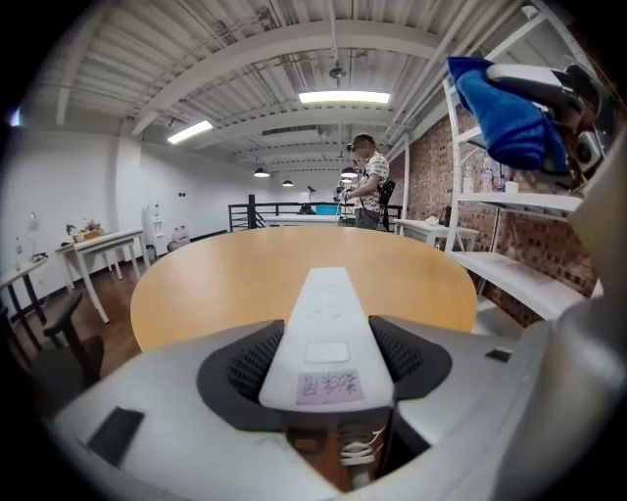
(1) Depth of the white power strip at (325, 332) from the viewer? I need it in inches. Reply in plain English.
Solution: Roughly 3.2 inches from the viewpoint.
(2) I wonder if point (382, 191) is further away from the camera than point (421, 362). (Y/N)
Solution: Y
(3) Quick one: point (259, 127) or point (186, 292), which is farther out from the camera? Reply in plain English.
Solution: Point (259, 127), I'd say.
